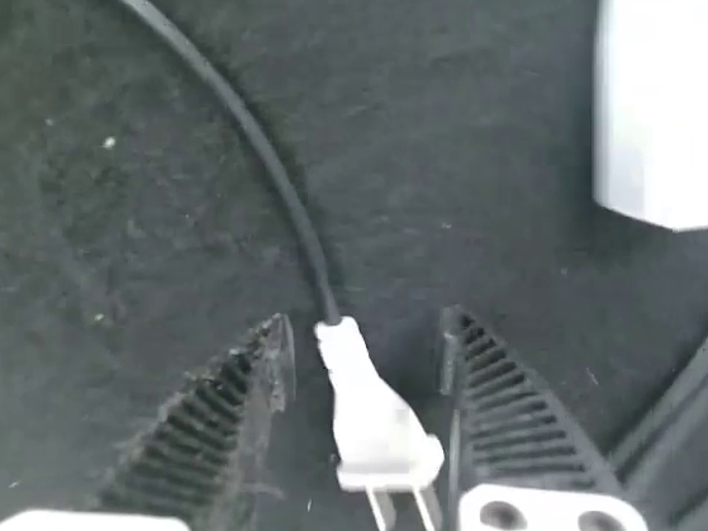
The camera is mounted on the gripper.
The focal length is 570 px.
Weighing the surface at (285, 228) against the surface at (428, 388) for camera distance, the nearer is the surface at (285, 228).
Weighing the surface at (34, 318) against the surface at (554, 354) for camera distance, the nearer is the surface at (34, 318).
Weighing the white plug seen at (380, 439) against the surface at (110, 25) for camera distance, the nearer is the surface at (110, 25).
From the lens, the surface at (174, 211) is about 11 centimetres away.
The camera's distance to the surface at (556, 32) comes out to 11 centimetres.
